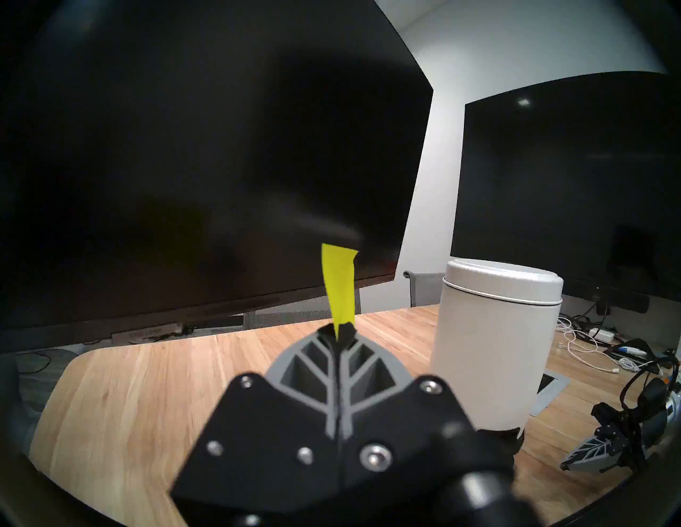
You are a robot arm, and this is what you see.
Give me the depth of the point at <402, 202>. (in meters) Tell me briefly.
The depth of the point at <402, 202> is 0.427 m.
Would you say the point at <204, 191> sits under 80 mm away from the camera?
Nope
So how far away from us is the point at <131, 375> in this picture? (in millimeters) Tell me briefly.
In camera coordinates, the point at <131, 375> has a depth of 415 mm.
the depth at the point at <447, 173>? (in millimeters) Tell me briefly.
The distance between the lens and the point at <447, 173> is 1706 mm.
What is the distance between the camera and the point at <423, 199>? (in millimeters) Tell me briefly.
The point at <423, 199> has a depth from the camera of 1893 mm.
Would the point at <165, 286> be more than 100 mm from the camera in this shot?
Yep
